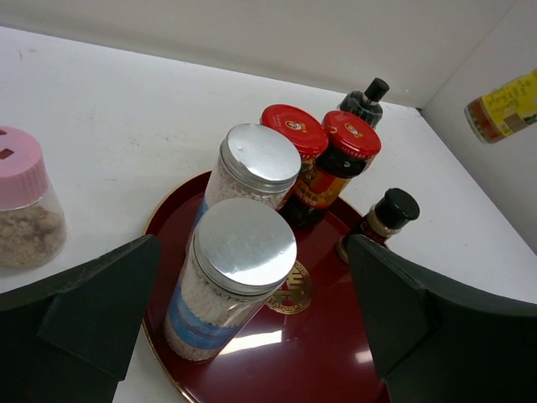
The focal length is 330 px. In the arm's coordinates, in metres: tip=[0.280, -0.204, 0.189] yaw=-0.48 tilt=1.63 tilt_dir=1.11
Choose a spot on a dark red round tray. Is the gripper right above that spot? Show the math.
Dark red round tray: at (300, 352)
Going straight down, the gripper lands at: (216, 298)
Offset right in the image ~ 0.114 m
Offset up in the image ~ 0.021 m, ignoring height (the point only appears below the landing spot because of the viewpoint)
Image right, in the arm's axes = (cos(yaw), sin(yaw)) = (cos(-0.48), sin(-0.48)) = (0.887, -0.462)
Image up, in the arm's axes = (-sin(yaw), cos(yaw)) = (0.462, 0.887)
Move = offset right * image right + offset up * image up = 0.114 * (0.887, -0.462) + 0.021 * (0.462, 0.887) = (0.111, -0.034) m
Target = tip + move = (0.280, -0.204) + (0.111, -0.034) = (0.391, -0.238) m
Length of the move = sqrt(0.111**2 + (-0.034)**2) = 0.116 m
Lined up (within 0.02 m)? 0.116 >= 0.02, so no
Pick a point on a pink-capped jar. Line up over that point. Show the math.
Pink-capped jar: at (32, 220)
Going straight down, the gripper lands at: (216, 298)
Offset right in the image ~ -0.129 m
Offset up in the image ~ 0.067 m
Image right, in the arm's axes = (cos(yaw), sin(yaw)) = (cos(-0.48), sin(-0.48)) = (0.887, -0.462)
Image up, in the arm's axes = (-sin(yaw), cos(yaw)) = (0.462, 0.887)
Move = offset right * image right + offset up * image up = -0.129 * (0.887, -0.462) + 0.067 * (0.462, 0.887) = (-0.083, 0.119) m
Target = tip + move = (0.280, -0.204) + (-0.083, 0.119) = (0.197, -0.085) m
Length of the move = sqrt((-0.083)**2 + 0.119**2) = 0.145 m
Already lined up (within 0.02 m)? 0.145 >= 0.02, so no
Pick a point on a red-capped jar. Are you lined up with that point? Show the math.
Red-capped jar: at (355, 143)
Going straight down, the gripper lands at: (216, 298)
Offset right in the image ~ 0.113 m
Offset up in the image ~ 0.169 m
Image right, in the arm's axes = (cos(yaw), sin(yaw)) = (cos(-0.48), sin(-0.48)) = (0.887, -0.462)
Image up, in the arm's axes = (-sin(yaw), cos(yaw)) = (0.462, 0.887)
Move = offset right * image right + offset up * image up = 0.113 * (0.887, -0.462) + 0.169 * (0.462, 0.887) = (0.178, 0.098) m
Target = tip + move = (0.280, -0.204) + (0.178, 0.098) = (0.458, -0.106) m
Length of the move = sqrt(0.178**2 + 0.098**2) = 0.203 m
Lined up (within 0.02 m)? 0.203 >= 0.02, so no
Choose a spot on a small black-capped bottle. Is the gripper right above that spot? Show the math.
Small black-capped bottle: at (362, 104)
Going straight down, the gripper lands at: (216, 298)
Offset right in the image ~ 0.173 m
Offset up in the image ~ 0.315 m
Image right, in the arm's axes = (cos(yaw), sin(yaw)) = (cos(-0.48), sin(-0.48)) = (0.887, -0.462)
Image up, in the arm's axes = (-sin(yaw), cos(yaw)) = (0.462, 0.887)
Move = offset right * image right + offset up * image up = 0.173 * (0.887, -0.462) + 0.315 * (0.462, 0.887) = (0.299, 0.199) m
Target = tip + move = (0.280, -0.204) + (0.299, 0.199) = (0.579, -0.005) m
Length of the move = sqrt(0.299**2 + 0.199**2) = 0.359 m
Lined up (within 0.02 m)? 0.359 >= 0.02, so no
